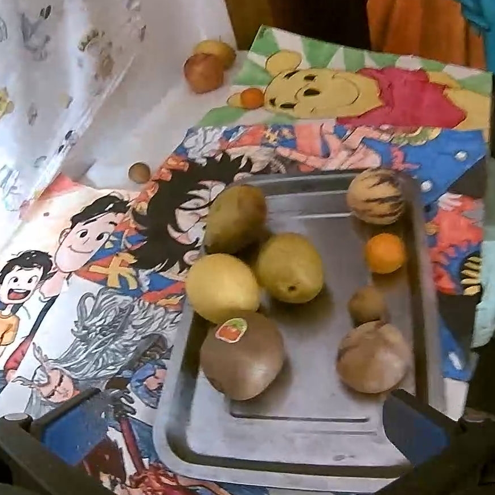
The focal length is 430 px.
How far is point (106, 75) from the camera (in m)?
0.488
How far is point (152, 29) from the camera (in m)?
0.561
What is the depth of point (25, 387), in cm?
35.5
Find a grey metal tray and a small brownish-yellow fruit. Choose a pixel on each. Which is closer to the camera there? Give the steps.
Grey metal tray: at (308, 434), depth ≈ 28.4 cm
Small brownish-yellow fruit: at (375, 197), depth ≈ 34.3 cm
Compare the depths: 28.4 < 34.3
Closer to the camera: grey metal tray
